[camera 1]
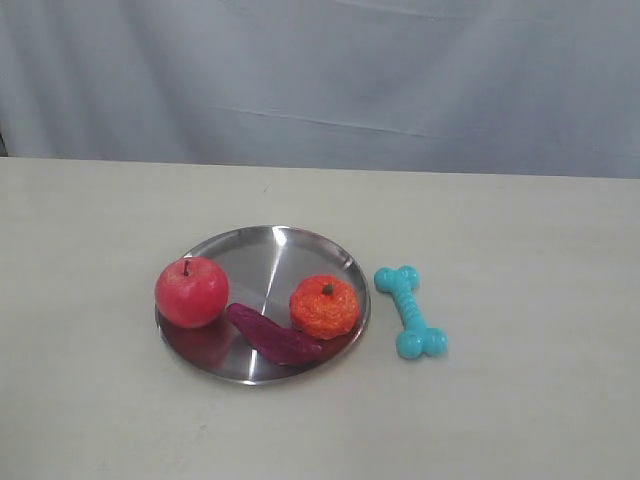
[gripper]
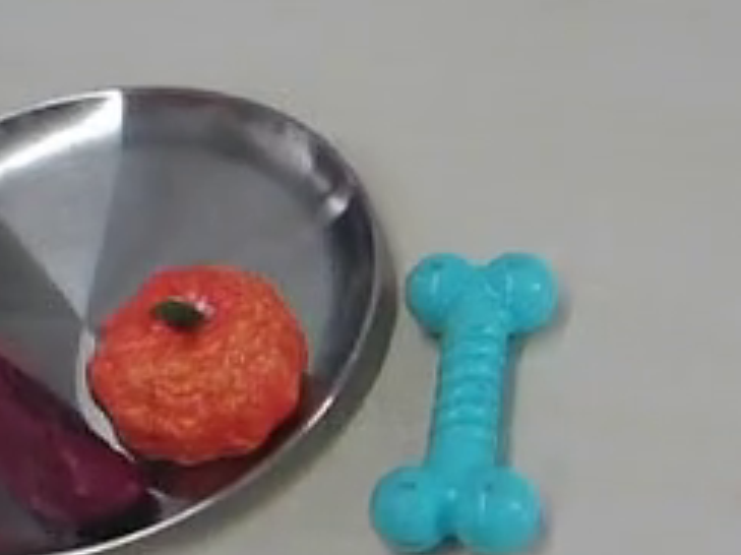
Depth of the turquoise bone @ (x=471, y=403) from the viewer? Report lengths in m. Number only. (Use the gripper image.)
0.545
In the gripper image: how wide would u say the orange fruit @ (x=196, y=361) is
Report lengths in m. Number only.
0.082
